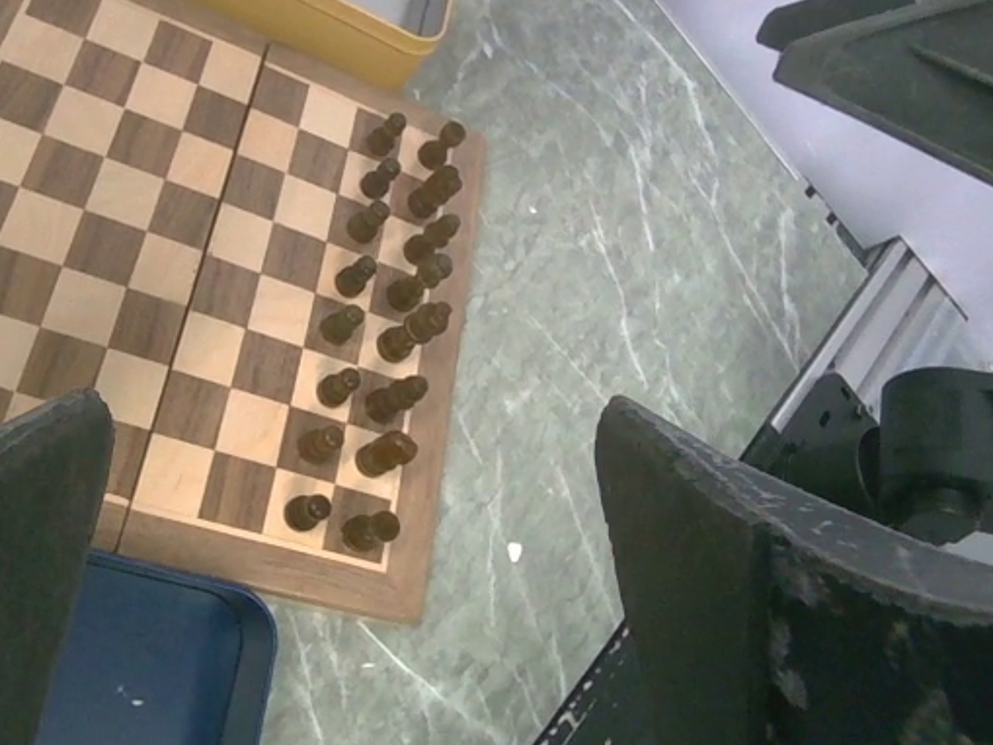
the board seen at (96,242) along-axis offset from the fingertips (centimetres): 18.6
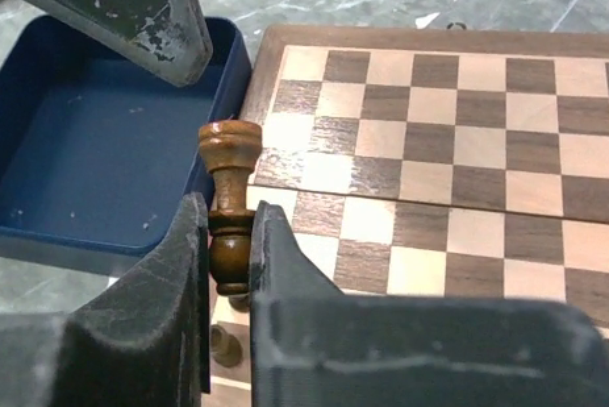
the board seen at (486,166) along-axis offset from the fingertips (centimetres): 13.3
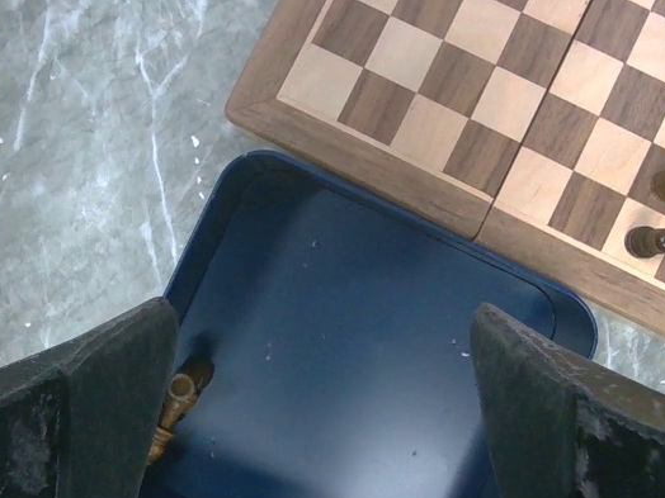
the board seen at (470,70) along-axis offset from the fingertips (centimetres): 16.4
